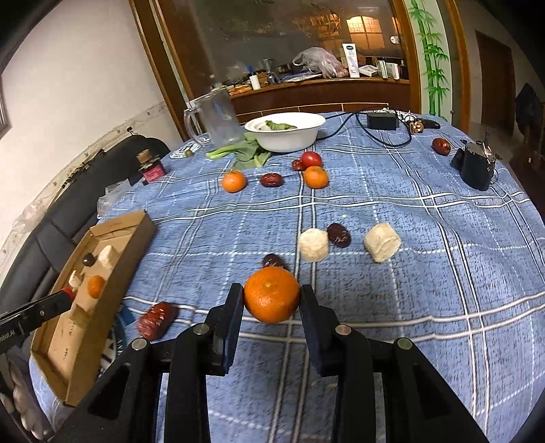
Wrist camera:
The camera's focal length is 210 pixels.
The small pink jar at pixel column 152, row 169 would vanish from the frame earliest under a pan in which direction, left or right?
right
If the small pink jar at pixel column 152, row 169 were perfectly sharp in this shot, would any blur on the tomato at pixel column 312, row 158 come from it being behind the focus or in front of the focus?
in front of the focus
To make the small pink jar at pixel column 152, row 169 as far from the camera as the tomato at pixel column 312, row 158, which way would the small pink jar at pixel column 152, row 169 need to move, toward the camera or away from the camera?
toward the camera
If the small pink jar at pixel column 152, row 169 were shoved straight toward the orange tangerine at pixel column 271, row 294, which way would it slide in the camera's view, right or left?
right
